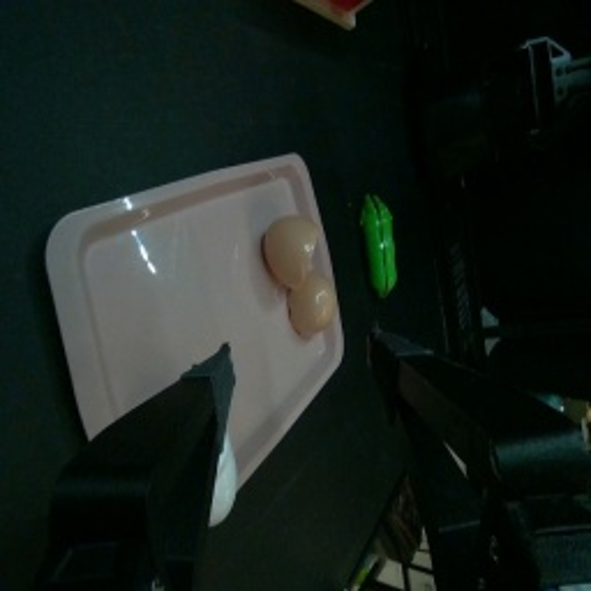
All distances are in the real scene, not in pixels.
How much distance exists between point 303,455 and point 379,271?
16.9 centimetres

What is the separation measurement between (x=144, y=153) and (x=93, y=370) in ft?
0.33

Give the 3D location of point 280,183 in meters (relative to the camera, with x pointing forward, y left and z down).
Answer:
(0.299, 0.013, -0.071)

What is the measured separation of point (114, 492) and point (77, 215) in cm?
14.5

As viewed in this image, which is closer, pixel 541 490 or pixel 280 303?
pixel 541 490

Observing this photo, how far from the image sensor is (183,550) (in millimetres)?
99

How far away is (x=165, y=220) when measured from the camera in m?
0.22

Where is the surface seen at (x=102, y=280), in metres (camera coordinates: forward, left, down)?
(0.195, 0.105, -0.007)

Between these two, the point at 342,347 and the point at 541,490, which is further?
the point at 342,347

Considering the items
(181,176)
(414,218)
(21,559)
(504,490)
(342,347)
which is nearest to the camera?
(504,490)

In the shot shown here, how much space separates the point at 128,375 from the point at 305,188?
0.588ft

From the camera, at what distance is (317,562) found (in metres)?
0.31

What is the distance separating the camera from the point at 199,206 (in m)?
0.24

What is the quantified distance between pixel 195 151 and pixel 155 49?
0.05 m

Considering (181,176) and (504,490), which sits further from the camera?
(181,176)

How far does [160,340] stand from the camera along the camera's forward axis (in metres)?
0.22

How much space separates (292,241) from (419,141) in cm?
34.6

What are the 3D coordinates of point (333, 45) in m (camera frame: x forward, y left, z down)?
(0.382, -0.039, -0.202)

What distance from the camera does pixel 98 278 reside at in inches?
7.61

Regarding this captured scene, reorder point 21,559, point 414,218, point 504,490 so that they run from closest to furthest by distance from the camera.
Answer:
1. point 504,490
2. point 21,559
3. point 414,218

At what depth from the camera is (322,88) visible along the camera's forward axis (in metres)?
0.36

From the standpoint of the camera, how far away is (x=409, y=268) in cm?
48.8

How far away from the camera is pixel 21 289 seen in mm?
171
